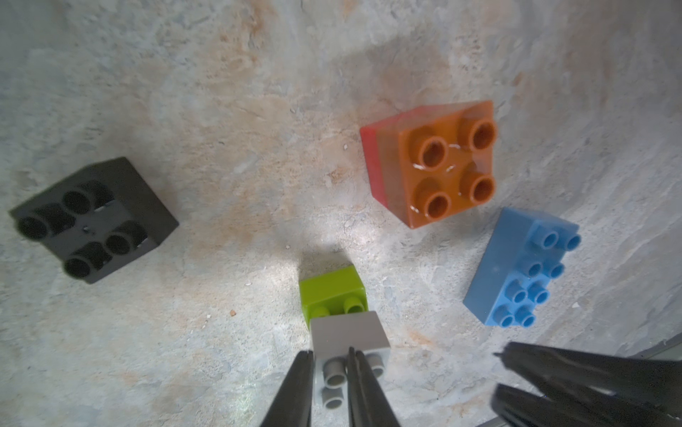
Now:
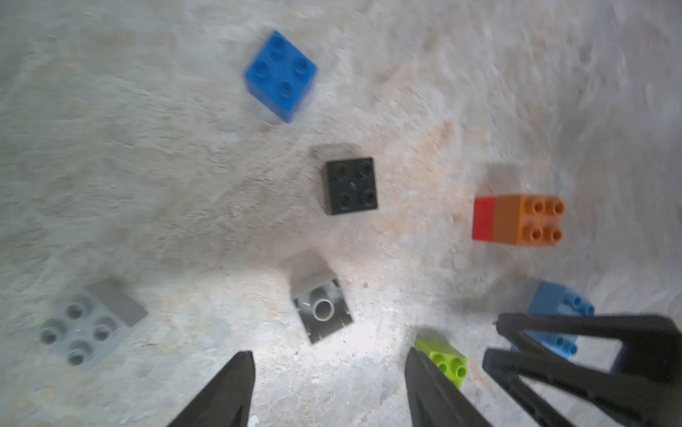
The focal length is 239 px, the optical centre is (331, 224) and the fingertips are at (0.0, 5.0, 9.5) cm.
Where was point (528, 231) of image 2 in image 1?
[422, 204]
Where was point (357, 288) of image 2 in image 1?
[224, 320]
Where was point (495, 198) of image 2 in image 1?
[376, 132]
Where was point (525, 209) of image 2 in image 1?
[411, 161]
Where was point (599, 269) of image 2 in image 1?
[607, 152]
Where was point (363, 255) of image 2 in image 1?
[209, 283]
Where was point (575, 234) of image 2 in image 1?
[566, 112]
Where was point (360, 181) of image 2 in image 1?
[96, 219]
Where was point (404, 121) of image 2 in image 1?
[154, 31]
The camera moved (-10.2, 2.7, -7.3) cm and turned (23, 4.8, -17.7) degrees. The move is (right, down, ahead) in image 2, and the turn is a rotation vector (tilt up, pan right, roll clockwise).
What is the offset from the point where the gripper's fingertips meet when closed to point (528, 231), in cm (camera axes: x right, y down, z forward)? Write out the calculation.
Match in image 1: (422, 204)
Lens distortion: small
With the camera's turn undone = (422, 204) rotated by (-23, -4.8, 17.7) degrees = (392, 328)
Shift in x = 392 - 528 = -136 px
Pixels from centre = 392 - 331 = 61 px
Depth = (focal length · move right - pixels from centre · move ahead) / shift = (239 · (-10.2) - 61 · (-7.3)) / (-136) = (-2437.8 - (-445.3)) / (-136) = -1992.5 / (-136) = 14.7 cm
Right of the camera = (x - centre x) · depth / focal length = (528 - 331) · 14.7 / 239 = 12.1 cm
Down from the camera = (y - centre y) · depth / focal length = (231 - 224) · 14.7 / 239 = 0.4 cm
From the fingertips = (right, down, depth) - fingertips = (12.1, 0.4, 14.7) - (0.0, 5.0, 9.5) = (12.1, -4.6, 5.2) cm
Between the fingers? no
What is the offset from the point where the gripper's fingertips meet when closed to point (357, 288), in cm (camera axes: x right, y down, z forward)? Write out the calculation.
Match in image 1: (224, 320)
Lens distortion: small
With the camera's turn undone = (224, 320) rotated by (-23, -4.8, 17.7) degrees = (115, 410)
Shift in x = 115 - 357 = -242 px
Pixels from centre = 115 - 331 = -216 px
Depth = (focal length · move right - pixels from centre · move ahead) / shift = (239 · (-10.2) - (-216) · (-7.3)) / (-242) = (-2437.8 - 1576.8) / (-242) = -4014.6 / (-242) = 16.6 cm
Right of the camera ≈ 1.9 cm
Down from the camera ≈ 4.2 cm
From the fingertips = (right, down, depth) - fingertips = (1.9, 4.2, 16.6) - (0.0, 5.0, 9.5) = (1.9, -0.8, 7.1) cm
Between the fingers? no
